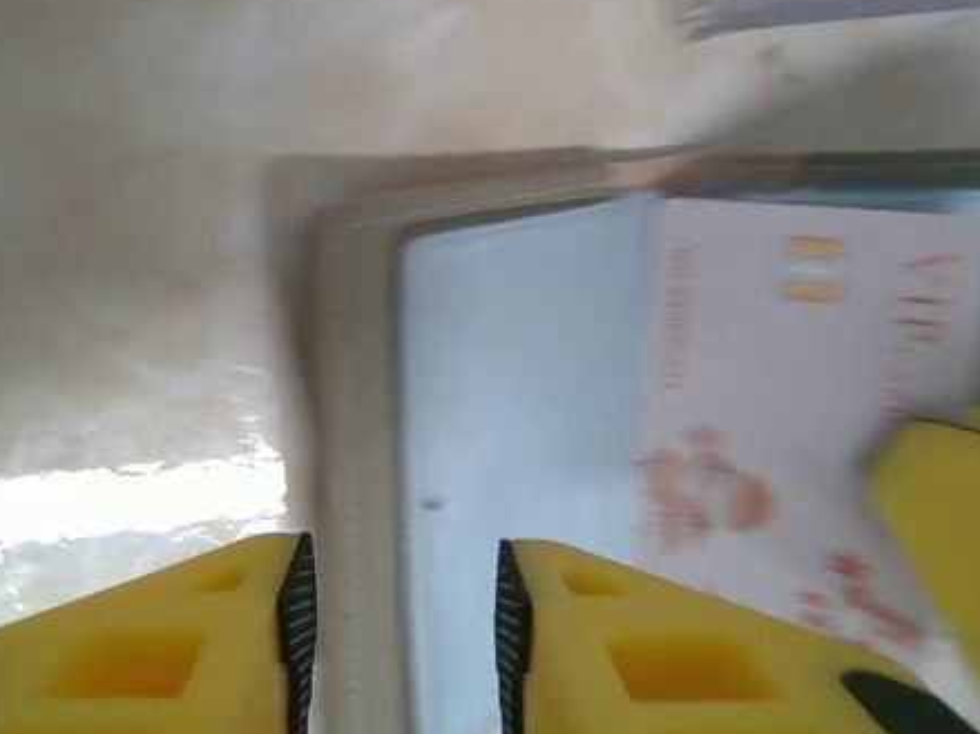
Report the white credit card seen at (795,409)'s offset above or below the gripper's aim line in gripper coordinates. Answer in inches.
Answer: 0.8 in down
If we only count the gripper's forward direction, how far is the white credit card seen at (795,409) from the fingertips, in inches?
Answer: 2.4 in
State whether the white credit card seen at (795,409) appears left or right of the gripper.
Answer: right
